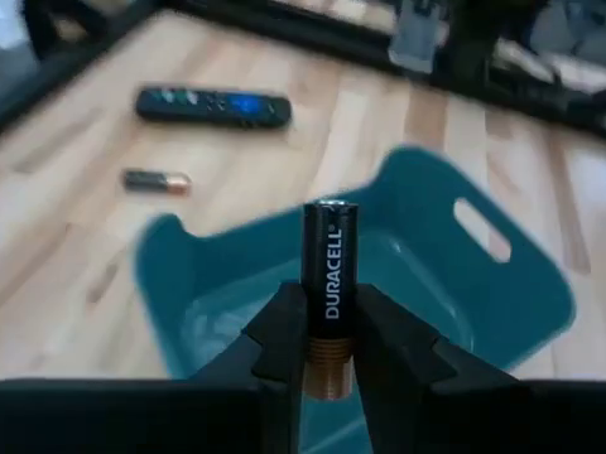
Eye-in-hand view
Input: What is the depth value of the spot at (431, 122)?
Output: Somewhere near 17.3 in.
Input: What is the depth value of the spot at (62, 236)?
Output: Somewhere near 10.9 in.
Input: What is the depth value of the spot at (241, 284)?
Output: Somewhere near 10.7 in.
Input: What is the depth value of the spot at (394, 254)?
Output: Somewhere near 12.2 in.
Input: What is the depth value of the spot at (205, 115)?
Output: Somewhere near 14.1 in.
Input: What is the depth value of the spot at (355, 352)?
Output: Somewhere near 3.7 in.
